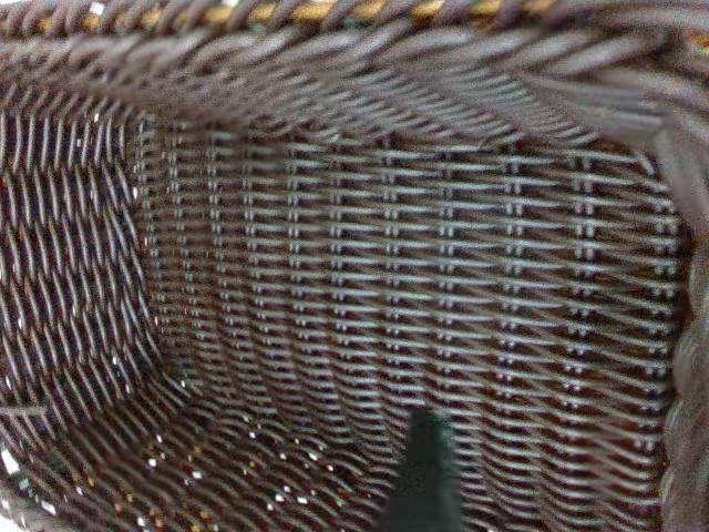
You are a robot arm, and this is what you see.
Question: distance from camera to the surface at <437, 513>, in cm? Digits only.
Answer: 9.0

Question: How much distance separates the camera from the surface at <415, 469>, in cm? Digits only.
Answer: 10.4

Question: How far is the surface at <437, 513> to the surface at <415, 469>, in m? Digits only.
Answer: 0.014

